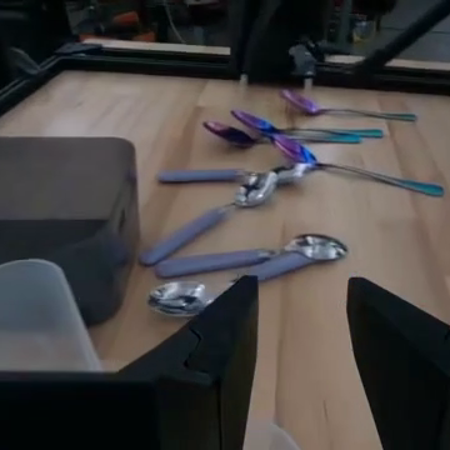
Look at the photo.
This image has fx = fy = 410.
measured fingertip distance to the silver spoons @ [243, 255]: 24 cm
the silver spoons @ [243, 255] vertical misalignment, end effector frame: 8 cm down
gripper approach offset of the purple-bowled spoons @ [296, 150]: 37 cm
